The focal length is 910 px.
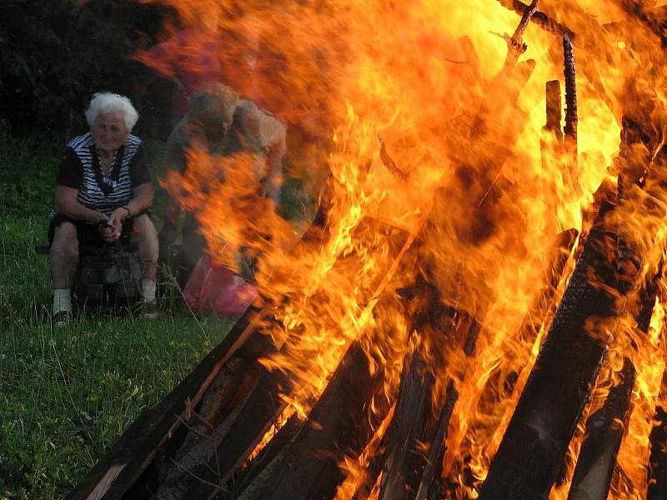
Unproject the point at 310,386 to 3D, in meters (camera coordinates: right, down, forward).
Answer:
(-0.08, 0.49, 3.26)

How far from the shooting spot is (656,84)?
9.82 feet

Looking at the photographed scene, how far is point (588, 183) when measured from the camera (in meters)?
3.16

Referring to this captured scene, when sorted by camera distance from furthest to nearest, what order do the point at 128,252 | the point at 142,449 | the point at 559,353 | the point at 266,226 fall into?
the point at 128,252
the point at 266,226
the point at 142,449
the point at 559,353

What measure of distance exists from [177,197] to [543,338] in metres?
6.22

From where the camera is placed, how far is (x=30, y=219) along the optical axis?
1142 cm

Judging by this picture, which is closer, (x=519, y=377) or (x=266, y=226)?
(x=519, y=377)

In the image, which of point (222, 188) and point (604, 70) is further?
point (222, 188)

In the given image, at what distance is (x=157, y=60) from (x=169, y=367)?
897 centimetres

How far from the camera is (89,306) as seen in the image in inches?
294

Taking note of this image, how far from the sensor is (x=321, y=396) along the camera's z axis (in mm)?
3021

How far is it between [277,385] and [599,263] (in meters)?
1.17

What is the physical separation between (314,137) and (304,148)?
0.69 feet

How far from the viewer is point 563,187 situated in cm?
311

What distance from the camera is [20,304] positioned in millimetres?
7402

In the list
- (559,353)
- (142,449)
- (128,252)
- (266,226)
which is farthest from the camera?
(128,252)

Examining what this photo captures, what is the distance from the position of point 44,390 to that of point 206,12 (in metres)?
5.21

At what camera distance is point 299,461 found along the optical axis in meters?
2.91

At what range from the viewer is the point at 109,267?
746cm

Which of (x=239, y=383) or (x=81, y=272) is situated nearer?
(x=239, y=383)

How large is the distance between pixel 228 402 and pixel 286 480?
0.53m

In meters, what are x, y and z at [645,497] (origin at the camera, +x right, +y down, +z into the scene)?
(0.97, 0.77, 2.84)

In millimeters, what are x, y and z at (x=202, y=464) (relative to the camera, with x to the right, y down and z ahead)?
(-454, 742, 3154)
